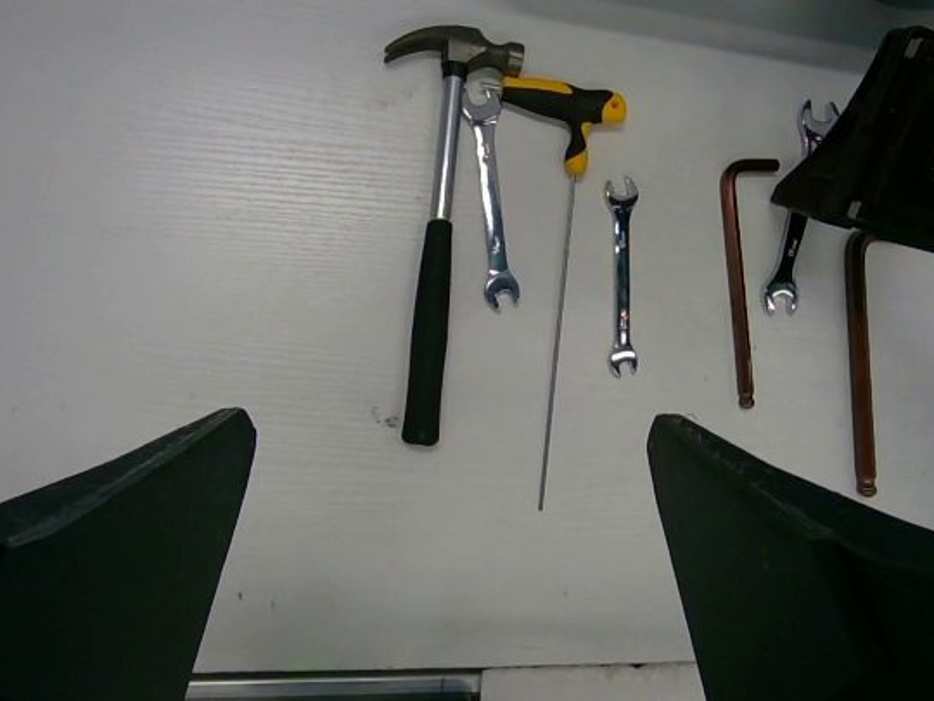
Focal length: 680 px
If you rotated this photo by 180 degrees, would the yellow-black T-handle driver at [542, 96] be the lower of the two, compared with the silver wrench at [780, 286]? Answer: yes
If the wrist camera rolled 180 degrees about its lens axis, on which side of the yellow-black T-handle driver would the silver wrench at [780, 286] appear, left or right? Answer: left
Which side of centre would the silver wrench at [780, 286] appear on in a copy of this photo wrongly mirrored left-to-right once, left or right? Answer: left
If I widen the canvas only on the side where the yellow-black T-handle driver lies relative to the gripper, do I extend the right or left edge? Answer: right
